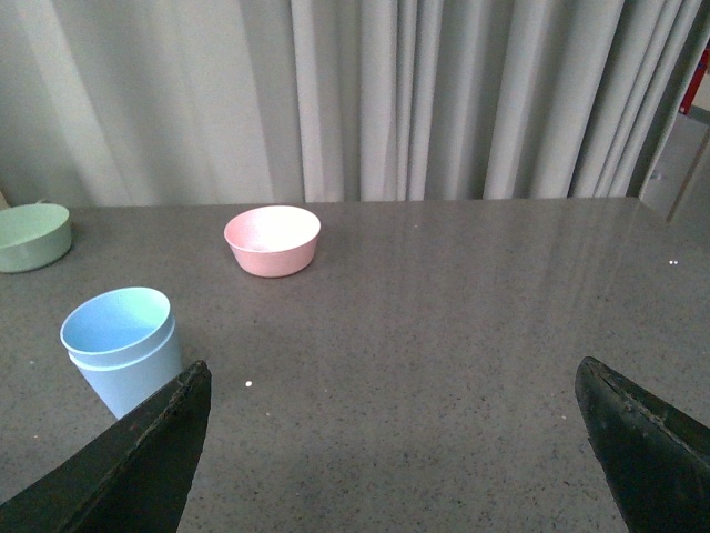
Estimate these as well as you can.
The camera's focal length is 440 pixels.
(1) sideways offset the cup at (119, 366) vs gripper
(1) 7 inches right
(2) 7 inches left
Solution: (2)
(2) Would the hand remain short of the cup at (119, 366) following a 11 inches forward move along its axis?
(1) Yes
(2) No
Solution: (2)
